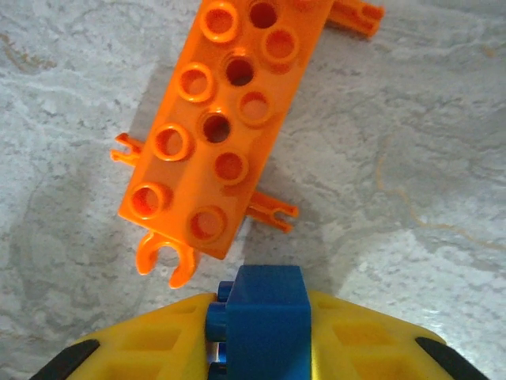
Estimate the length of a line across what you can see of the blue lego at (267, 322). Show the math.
True span ≈ 2.5 cm
Endpoints: (206, 322), (311, 322)
Apparent span = 311 - 206 = 105 px
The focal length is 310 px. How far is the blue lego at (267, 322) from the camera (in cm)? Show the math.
Depth = focal length * true span / apparent span = 310 * 2.5 / 105 = 7.4 cm
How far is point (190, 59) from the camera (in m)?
0.079
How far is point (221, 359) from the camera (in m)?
0.081
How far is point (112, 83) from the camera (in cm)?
10.0
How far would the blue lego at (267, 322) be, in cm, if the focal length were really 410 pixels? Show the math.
Depth = focal length * true span / apparent span = 410 * 2.5 / 105 = 9.8 cm
